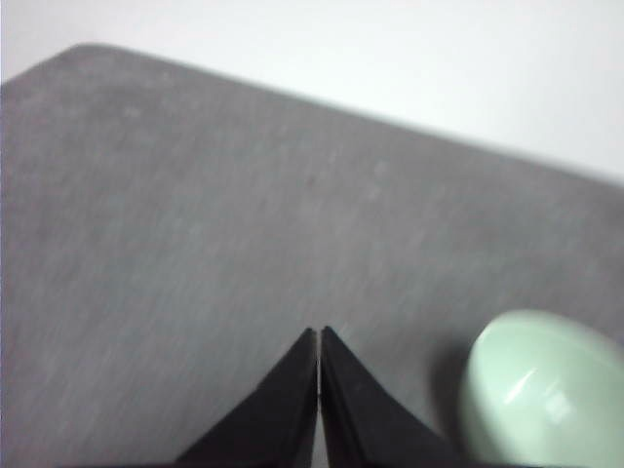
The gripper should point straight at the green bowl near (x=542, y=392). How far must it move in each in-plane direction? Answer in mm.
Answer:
right 153mm and down 139mm
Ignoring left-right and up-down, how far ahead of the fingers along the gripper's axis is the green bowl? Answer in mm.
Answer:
145mm
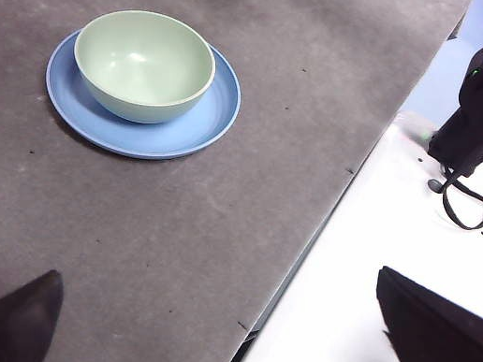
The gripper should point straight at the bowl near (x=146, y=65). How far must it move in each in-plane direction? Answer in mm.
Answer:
left 85mm and up 22mm
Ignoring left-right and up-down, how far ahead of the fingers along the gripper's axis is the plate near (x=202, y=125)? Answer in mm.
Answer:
346mm
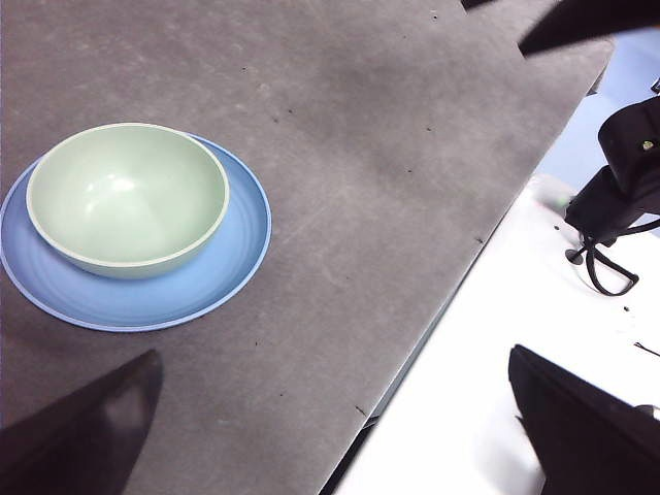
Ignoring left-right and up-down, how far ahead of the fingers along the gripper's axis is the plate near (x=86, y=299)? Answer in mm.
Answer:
211mm
